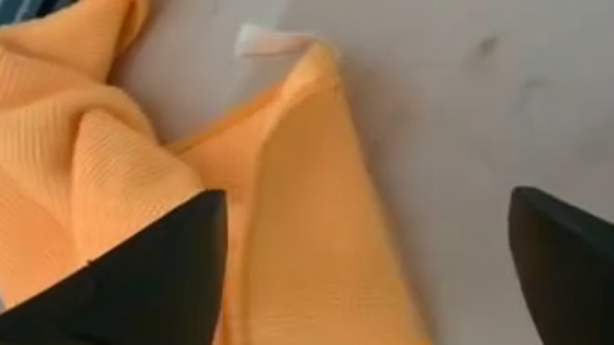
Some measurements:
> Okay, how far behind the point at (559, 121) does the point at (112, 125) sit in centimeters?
approx. 3.0 cm
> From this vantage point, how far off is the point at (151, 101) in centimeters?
approx. 21.2 cm
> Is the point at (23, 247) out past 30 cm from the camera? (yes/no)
no
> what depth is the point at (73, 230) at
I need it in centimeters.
approx. 17.7 cm
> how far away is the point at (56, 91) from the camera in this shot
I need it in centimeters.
approx. 18.7 cm
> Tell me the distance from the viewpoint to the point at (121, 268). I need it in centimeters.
approx. 7.5 cm
